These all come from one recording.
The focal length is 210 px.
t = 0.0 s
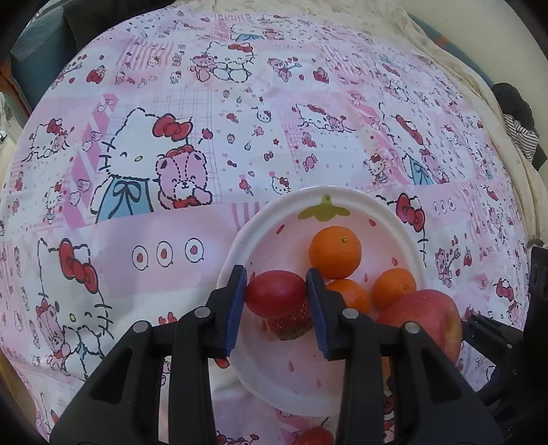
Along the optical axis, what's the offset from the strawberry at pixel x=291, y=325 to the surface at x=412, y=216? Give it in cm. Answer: 7.0
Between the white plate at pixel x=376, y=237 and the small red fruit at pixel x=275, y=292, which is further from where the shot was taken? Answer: white plate
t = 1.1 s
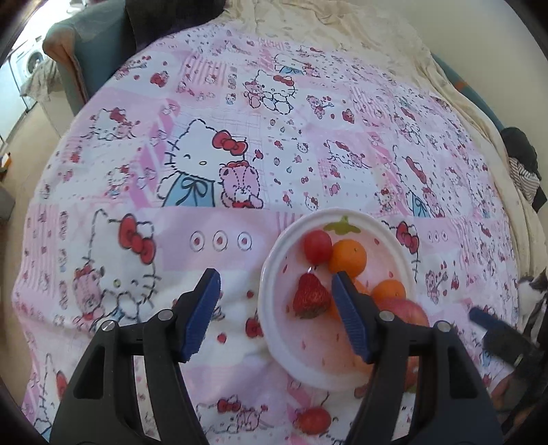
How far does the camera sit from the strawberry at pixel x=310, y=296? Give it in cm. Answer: 18.0
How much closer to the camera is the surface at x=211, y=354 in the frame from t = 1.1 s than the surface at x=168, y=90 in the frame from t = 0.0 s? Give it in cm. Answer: 3.6
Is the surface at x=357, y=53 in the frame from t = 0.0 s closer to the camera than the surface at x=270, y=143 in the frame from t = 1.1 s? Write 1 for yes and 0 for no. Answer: 0
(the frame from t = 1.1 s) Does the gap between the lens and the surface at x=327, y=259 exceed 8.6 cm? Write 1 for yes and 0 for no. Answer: 1
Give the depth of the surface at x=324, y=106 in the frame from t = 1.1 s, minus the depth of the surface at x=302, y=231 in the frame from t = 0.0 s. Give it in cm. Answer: 14.6
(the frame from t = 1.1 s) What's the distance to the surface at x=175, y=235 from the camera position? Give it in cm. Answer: 17.7
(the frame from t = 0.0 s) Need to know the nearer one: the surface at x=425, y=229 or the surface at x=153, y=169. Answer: surface at x=153, y=169
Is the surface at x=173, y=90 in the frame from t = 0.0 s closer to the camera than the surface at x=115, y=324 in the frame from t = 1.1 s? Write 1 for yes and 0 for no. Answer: 0
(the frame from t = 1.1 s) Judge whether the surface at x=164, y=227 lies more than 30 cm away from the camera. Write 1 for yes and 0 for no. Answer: 0
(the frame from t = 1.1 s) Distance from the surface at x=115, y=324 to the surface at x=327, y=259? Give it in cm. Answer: 19.0
